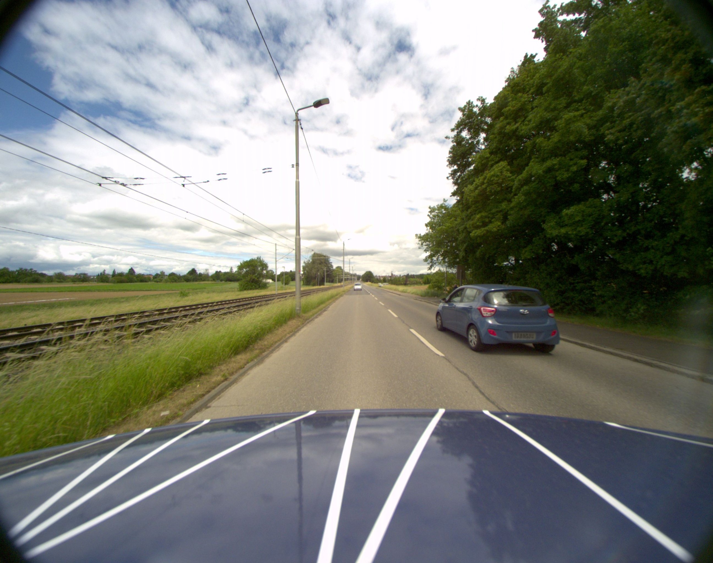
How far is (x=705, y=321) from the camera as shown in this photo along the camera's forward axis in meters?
8.36

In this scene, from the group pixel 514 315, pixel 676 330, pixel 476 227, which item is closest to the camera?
pixel 514 315

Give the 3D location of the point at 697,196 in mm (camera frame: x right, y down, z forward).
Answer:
(8167, -2103, 6024)

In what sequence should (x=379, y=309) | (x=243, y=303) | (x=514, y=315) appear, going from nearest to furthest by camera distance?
1. (x=514, y=315)
2. (x=379, y=309)
3. (x=243, y=303)

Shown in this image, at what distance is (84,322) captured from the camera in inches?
421

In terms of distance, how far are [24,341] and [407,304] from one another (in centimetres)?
1765

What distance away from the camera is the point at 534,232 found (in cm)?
1108

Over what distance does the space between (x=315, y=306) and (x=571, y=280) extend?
42.3ft

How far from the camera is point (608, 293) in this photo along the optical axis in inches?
370

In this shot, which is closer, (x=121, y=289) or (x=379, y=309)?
(x=379, y=309)

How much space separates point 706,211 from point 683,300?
4192 millimetres

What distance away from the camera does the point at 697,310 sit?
8297mm

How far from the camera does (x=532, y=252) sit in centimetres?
1138

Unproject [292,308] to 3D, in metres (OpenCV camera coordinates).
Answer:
(-2.49, 0.89, 9.50)

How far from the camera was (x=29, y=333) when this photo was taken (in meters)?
8.89

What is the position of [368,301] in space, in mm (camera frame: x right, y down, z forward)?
(896, 1473, 21971)

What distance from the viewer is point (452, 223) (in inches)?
851

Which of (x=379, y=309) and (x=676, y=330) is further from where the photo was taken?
(x=379, y=309)

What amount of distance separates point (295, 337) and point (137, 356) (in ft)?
15.5

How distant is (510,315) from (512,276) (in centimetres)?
1495

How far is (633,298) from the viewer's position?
889 cm

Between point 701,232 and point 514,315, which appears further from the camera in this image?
point 701,232

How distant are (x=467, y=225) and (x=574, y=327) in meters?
11.5
